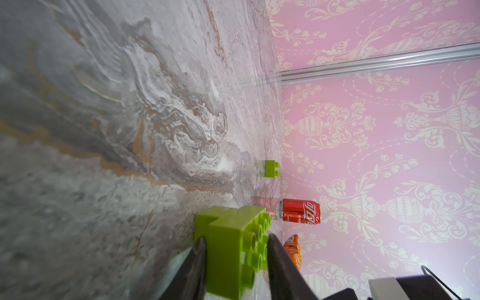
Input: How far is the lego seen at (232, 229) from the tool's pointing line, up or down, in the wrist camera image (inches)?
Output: up: 0.6
